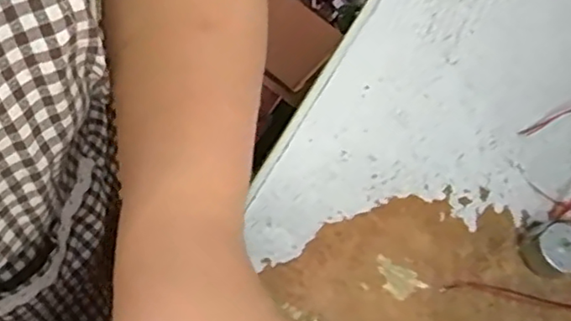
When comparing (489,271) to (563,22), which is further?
(563,22)

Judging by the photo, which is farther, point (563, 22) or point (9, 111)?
point (563, 22)

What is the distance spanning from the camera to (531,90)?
0.33 metres

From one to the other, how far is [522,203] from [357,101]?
0.300 ft

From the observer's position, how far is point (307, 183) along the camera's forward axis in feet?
0.94

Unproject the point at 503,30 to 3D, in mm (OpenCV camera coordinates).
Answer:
(111, -69, 346)

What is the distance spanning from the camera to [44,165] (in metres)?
0.22

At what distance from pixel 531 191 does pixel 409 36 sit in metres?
0.10

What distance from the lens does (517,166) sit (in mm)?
319

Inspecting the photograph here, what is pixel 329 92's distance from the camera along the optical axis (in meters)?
0.31

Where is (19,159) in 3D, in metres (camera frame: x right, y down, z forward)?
(-0.103, 0.000, 0.214)

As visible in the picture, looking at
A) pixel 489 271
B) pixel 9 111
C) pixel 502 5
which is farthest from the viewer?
pixel 502 5

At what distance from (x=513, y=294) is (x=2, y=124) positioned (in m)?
0.24

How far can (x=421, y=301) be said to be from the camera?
0.28 metres

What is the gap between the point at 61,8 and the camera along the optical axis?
7.50 inches

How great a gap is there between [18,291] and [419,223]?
221 millimetres

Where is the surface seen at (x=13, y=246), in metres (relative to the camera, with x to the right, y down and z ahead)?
(-0.120, 0.038, 0.242)

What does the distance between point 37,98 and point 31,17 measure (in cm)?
3.3

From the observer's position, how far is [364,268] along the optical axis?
281mm

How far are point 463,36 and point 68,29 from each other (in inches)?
8.65

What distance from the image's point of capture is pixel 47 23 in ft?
0.62

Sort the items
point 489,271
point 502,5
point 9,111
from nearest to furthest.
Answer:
point 9,111 < point 489,271 < point 502,5
